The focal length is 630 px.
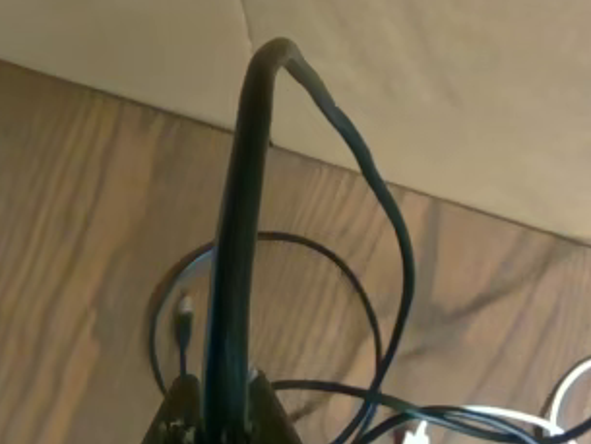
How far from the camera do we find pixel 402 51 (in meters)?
0.286

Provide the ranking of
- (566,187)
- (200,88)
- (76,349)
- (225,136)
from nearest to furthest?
(566,187), (200,88), (76,349), (225,136)

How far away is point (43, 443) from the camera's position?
42.0 cm

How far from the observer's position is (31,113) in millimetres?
479

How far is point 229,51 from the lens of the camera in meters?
0.341

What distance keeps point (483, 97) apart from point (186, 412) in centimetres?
26.1

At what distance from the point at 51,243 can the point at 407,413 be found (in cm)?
27.7

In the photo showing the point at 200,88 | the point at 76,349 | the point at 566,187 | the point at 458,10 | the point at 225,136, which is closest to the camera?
the point at 458,10

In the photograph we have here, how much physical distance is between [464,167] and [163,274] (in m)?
0.213

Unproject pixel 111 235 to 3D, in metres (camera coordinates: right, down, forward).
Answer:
(-0.137, 0.010, 0.454)

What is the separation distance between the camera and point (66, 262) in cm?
45.0

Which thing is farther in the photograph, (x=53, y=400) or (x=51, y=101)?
(x=51, y=101)

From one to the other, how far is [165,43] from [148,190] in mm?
137

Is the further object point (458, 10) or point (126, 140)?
point (126, 140)

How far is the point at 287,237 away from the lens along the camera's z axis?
17.65 inches

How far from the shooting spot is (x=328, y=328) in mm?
435

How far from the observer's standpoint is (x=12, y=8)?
1.225ft

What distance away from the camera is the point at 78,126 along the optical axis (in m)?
0.475

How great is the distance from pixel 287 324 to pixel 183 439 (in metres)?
0.368

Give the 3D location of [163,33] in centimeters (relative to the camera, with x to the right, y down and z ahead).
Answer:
(-7.4, -10.6, 34.4)

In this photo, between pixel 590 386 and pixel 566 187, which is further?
pixel 590 386

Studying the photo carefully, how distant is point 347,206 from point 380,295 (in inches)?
2.59

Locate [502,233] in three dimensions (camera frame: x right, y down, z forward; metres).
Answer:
(0.137, 0.007, 0.447)
